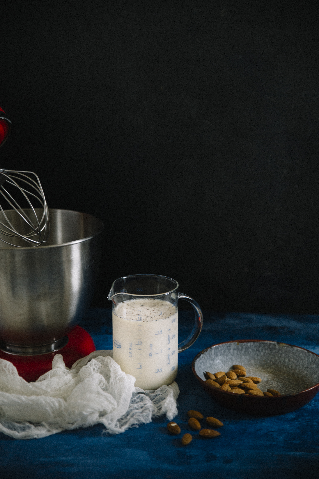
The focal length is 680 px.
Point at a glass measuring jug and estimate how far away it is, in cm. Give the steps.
Location: (148, 328)
Edge pixels: (145, 274), (154, 388)
Size in pixels = sqrt((154 - 145)^2 + (388 - 274)^2) = 114 px
Real size ≈ 15.3 cm
Distance from the camera = focal length * real size / size in pixels = 680 * 15.3 / 114 = 91.3 cm
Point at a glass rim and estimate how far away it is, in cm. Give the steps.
Location: (146, 295)
Edge pixels: (111, 285), (178, 285)
Size in pixels = 178 - 111 = 67 px
Real size ≈ 9.5 cm
Distance from the camera = focal length * real size / size in pixels = 680 * 9.5 / 67 = 96.4 cm
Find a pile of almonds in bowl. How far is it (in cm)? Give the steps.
Location: (237, 382)
Edge pixels: (204, 373), (279, 392)
Size in pixels = sqrt((279 - 204)^2 + (392 - 373)^2) = 77 px
Real size ≈ 10.2 cm
Distance from the camera = focal length * real size / size in pixels = 680 * 10.2 / 77 = 90.1 cm
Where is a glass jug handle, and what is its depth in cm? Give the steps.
Location: (195, 325)
Edge pixels: (188, 347), (192, 298)
Size in pixels = sqrt((192 - 188)^2 + (347 - 298)^2) = 49 px
Real size ≈ 6.9 cm
Distance from the camera = focal length * real size / size in pixels = 680 * 6.9 / 49 = 95.8 cm
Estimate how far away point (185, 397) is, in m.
0.91
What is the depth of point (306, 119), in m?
1.11
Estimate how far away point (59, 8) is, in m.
1.09
